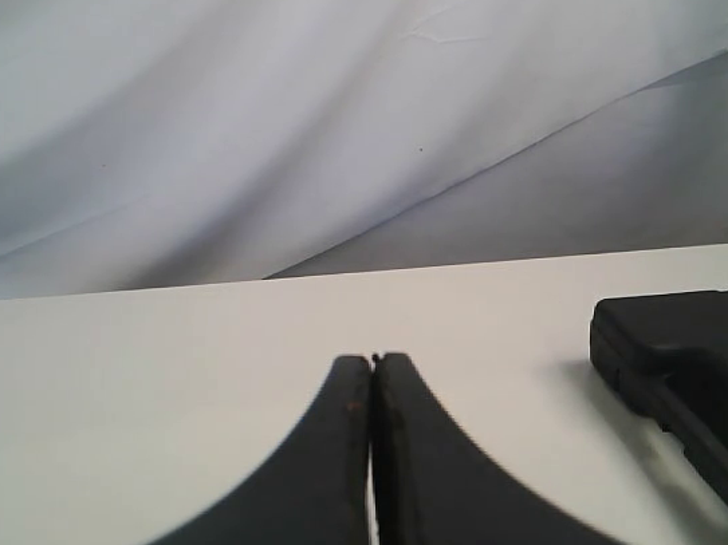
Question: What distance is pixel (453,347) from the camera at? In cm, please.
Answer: 56 cm

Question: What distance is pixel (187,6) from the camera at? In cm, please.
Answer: 79 cm

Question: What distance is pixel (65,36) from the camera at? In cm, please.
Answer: 78 cm

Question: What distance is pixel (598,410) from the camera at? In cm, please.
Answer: 48 cm

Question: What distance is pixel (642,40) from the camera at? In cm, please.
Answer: 90 cm

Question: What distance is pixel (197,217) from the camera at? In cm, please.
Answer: 90 cm

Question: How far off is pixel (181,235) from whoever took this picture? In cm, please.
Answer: 91 cm

